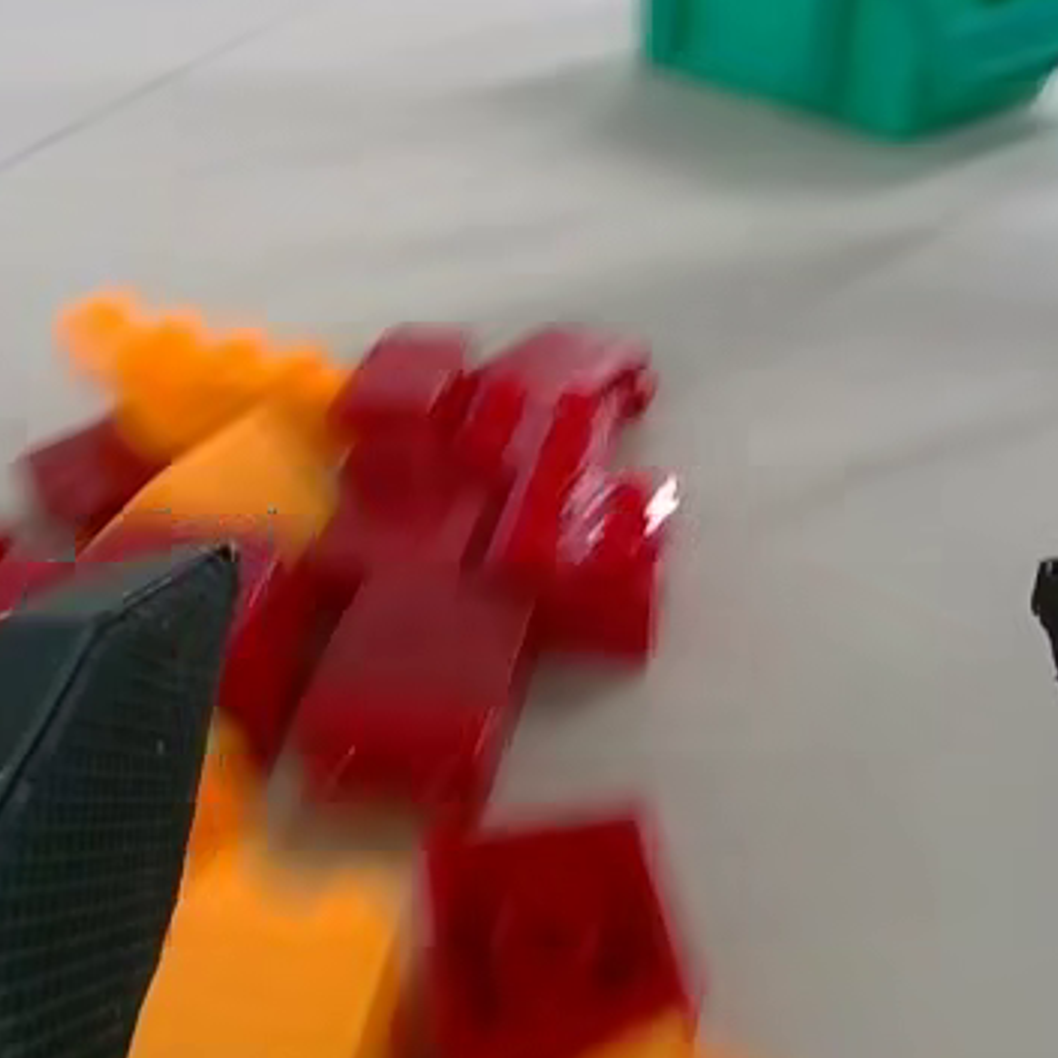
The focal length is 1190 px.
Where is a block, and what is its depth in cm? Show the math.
Position in the image: (551, 957)
Opposite edges: (428, 984), (665, 914)
Size in the image = sqrt((665 - 428)^2 + (984 - 914)^2) = 247 px
Real size: about 2.8 cm
Depth = focal length * real size / size in the image = 1190 * 2.8 / 247 = 13.5 cm
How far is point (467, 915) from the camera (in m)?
0.140
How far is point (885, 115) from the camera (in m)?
0.442
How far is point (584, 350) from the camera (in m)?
0.257
